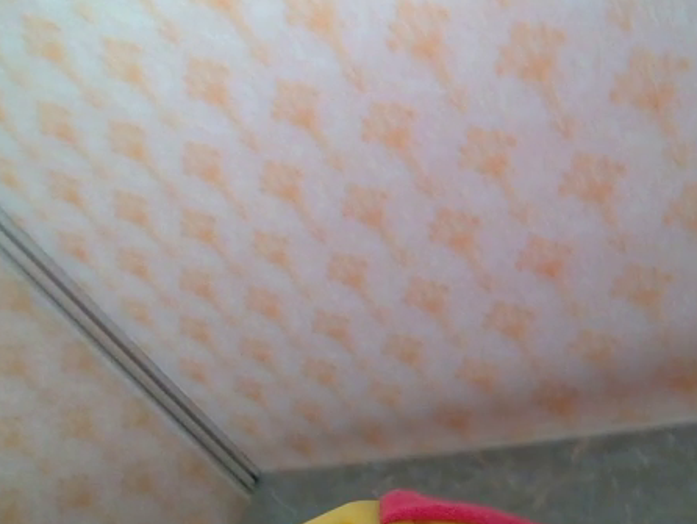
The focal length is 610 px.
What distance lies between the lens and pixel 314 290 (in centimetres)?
73.3

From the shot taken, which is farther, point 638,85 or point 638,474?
point 638,474

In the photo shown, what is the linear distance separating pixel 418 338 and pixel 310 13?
14.57 inches

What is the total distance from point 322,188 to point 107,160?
0.270 metres

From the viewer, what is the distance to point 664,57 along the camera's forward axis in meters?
0.454

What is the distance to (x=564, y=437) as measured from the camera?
683 millimetres

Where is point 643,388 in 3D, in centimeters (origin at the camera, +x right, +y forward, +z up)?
(31.9, 63.3, -13.7)

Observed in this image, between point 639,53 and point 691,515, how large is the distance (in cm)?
40.3

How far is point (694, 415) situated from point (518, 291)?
22.5cm

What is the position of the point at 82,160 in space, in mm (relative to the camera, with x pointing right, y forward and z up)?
(-312, 745, 118)

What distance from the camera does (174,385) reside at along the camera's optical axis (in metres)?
0.965

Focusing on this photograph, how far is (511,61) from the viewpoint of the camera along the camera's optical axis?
49.8 cm

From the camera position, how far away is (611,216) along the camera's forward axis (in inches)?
21.27

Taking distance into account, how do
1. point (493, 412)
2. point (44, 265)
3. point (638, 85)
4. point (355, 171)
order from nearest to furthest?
point (638, 85) < point (355, 171) < point (493, 412) < point (44, 265)

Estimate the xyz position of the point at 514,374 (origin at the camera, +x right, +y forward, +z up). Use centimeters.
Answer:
(19.4, 69.3, -13.1)

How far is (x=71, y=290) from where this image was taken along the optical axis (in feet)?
2.944

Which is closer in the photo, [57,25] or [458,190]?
[458,190]

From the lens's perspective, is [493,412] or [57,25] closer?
[57,25]

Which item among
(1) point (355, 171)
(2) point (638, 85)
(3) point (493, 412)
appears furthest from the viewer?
(3) point (493, 412)

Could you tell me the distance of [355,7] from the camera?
52.0 cm

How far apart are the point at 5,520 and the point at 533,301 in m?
0.691

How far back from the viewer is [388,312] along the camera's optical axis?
0.709m

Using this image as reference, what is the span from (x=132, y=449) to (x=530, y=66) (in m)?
0.763
